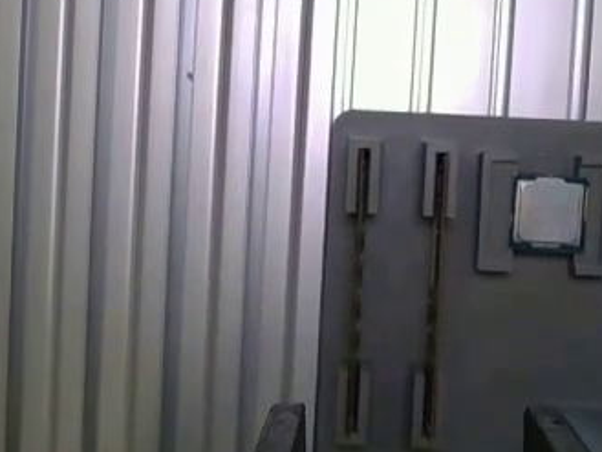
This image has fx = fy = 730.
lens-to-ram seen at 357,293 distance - 14.0 in
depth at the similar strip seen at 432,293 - 13.8 in
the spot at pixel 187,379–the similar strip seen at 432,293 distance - 5.2 in
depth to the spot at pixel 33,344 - 14.9 in
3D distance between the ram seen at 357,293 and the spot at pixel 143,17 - 6.8 in
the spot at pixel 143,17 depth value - 14.3 in
